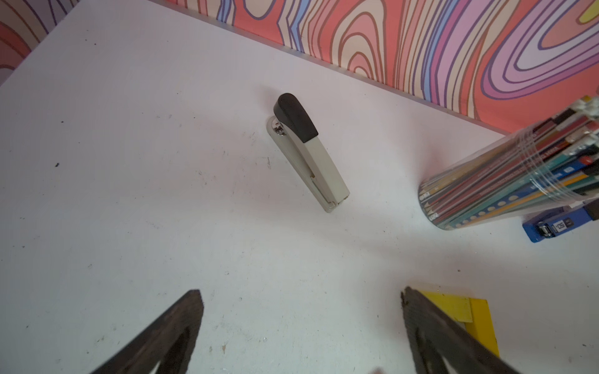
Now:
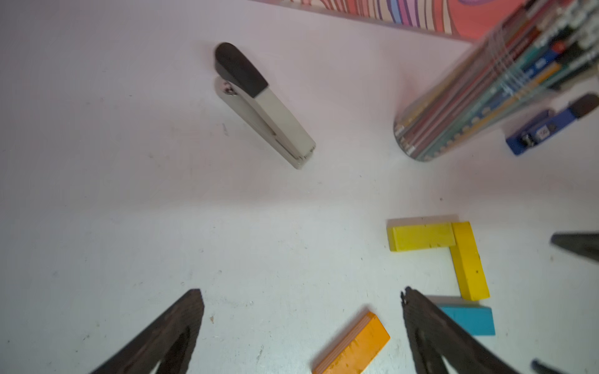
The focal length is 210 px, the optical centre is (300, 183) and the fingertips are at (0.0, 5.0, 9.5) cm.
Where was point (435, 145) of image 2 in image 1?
[459, 217]
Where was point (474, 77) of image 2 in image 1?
[504, 166]
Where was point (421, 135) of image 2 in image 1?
[446, 205]
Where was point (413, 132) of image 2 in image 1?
[438, 201]
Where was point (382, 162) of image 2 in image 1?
[405, 222]
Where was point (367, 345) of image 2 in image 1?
out of view
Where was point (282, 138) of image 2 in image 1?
[321, 181]
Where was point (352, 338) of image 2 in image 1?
out of view
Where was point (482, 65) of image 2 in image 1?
[513, 158]
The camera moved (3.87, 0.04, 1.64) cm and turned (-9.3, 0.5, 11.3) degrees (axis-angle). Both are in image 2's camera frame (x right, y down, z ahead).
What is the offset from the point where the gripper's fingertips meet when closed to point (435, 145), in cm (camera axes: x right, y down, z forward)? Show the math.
Same point in image 1: (459, 217)
Lens distortion: small
Without the rotation = (459, 217) rotated by (9.3, -0.5, -11.3) degrees = (456, 151)
Disparity in x = 456 - 435 = 21 px
Pixels from centre = 456 - 300 = 156 px
Depth = (focal length · move right - pixels from centre · move ahead) / disparity = (210 · 3.87 - 156 · 1.64) / 21 = (812.7 - 255.84) / 21 = 556.86 / 21 = 26.5 cm
Right of the camera ≈ 17.0 cm
Down from the camera ≈ -4.6 cm
From the fingertips = (right, down, depth) - fingertips = (17.0, -4.6, 26.5) - (0.0, 5.0, 9.5) = (17.0, -9.6, 17.0) cm
If I closed now, would that point be between the fingertips? no
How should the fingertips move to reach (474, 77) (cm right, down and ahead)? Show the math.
Same point in image 1: (504, 166)
Lens distortion: small
Without the rotation = (504, 166) rotated by (9.3, -0.5, -11.3) degrees = (498, 90)
Disparity in x = 498 - 474 = 24 px
Pixels from centre = 498 - 300 = 198 px
Depth = (focal length · move right - pixels from centre · move ahead) / disparity = (210 · 3.87 - 198 · 1.64) / 24 = (812.7 - 324.72) / 24 = 487.98 / 24 = 20.3 cm
Right of the camera ≈ 16.8 cm
Down from the camera ≈ -9.7 cm
From the fingertips = (right, down, depth) - fingertips = (16.8, -9.7, 20.3) - (0.0, 5.0, 9.5) = (16.8, -14.7, 10.8) cm
If I closed now, would that point be between the fingertips? no
